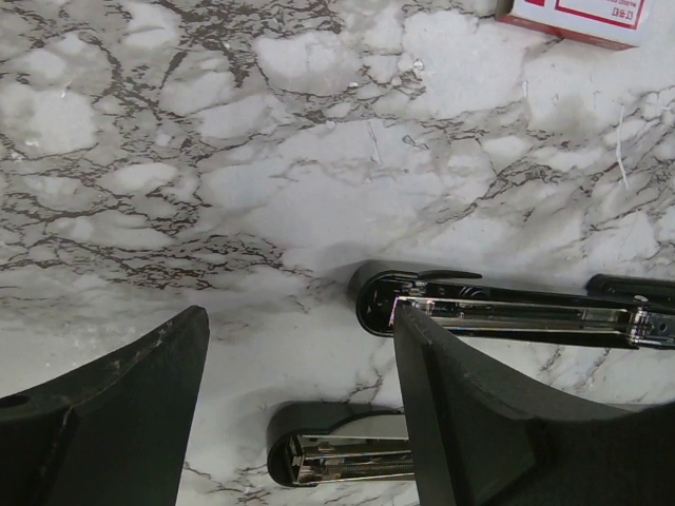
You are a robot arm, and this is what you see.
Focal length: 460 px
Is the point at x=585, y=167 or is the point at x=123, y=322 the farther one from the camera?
The point at x=585, y=167.
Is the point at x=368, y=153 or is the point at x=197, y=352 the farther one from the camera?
The point at x=368, y=153.
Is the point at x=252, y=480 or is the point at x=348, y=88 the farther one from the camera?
The point at x=252, y=480.
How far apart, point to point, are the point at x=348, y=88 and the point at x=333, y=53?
1.4 cm.
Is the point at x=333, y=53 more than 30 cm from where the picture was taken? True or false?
False.
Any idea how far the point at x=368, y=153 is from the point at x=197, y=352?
10.4 cm.
